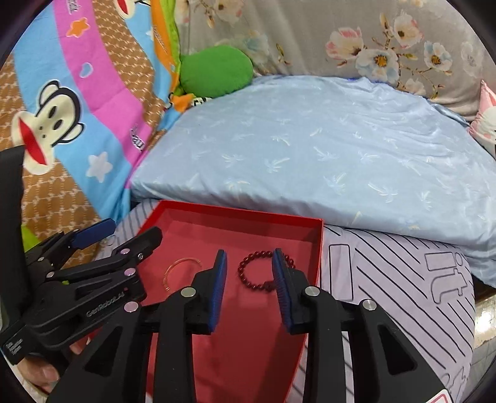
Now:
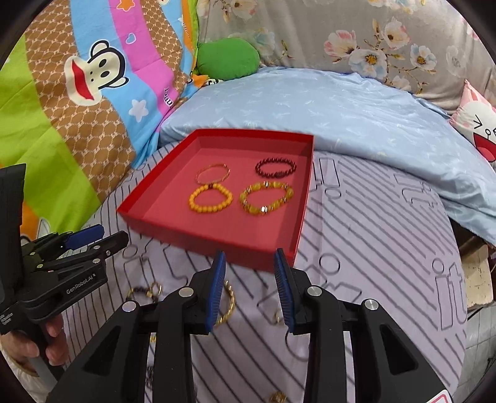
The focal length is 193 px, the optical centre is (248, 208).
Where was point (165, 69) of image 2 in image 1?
[132, 101]
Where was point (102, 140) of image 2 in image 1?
[63, 217]
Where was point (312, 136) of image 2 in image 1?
[320, 221]
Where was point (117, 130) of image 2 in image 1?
[76, 202]
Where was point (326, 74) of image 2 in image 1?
[331, 81]
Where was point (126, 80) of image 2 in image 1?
[81, 127]
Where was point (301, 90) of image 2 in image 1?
[304, 111]
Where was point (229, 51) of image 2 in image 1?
[216, 62]
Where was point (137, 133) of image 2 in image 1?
[102, 196]
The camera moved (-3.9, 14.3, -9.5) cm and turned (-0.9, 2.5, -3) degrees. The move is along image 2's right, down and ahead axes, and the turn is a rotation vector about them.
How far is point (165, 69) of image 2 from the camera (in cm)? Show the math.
In image 1: (132, 101)
Lens distortion: too large to triangulate
Depth ≈ 44.8 cm
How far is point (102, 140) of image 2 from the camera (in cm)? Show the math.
In image 1: (63, 217)
Lens distortion: too large to triangulate
Depth ≈ 31.4 cm
